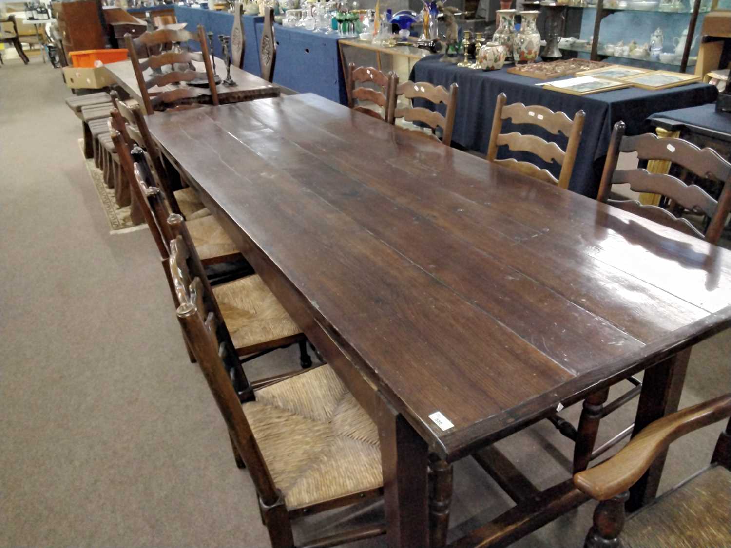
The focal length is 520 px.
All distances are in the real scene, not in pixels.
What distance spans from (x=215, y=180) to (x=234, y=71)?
235 centimetres

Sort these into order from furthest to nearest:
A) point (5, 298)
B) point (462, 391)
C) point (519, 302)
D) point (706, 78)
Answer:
point (706, 78) → point (5, 298) → point (519, 302) → point (462, 391)

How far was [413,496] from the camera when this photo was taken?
95 cm

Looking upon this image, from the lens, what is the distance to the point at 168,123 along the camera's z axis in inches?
94.5

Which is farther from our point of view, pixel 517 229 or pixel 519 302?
pixel 517 229

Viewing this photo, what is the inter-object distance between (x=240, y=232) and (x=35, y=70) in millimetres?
9625

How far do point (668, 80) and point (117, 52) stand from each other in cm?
544

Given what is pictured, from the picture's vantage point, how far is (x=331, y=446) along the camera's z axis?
1.13 m

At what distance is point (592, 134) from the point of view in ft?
8.09

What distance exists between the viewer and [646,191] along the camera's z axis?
146 cm

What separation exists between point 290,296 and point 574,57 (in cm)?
398

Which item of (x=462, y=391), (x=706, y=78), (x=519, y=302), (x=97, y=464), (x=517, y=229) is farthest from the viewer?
(x=706, y=78)

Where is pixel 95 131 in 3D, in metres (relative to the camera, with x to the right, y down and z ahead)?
(-1.86, -0.98, 3.57)

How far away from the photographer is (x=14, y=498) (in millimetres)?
1557

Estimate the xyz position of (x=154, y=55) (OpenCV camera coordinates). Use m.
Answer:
(-1.21, -1.25, 2.99)

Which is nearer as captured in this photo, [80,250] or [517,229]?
[517,229]

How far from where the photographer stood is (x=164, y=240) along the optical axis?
1.54m

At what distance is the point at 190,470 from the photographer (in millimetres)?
1604

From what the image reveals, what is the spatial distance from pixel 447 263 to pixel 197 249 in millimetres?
1104

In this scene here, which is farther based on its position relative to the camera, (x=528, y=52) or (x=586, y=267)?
(x=528, y=52)

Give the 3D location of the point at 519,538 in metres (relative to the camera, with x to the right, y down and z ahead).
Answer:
(0.36, 0.62, 1.22)

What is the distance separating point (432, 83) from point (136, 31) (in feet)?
15.0

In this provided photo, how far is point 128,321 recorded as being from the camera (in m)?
2.32
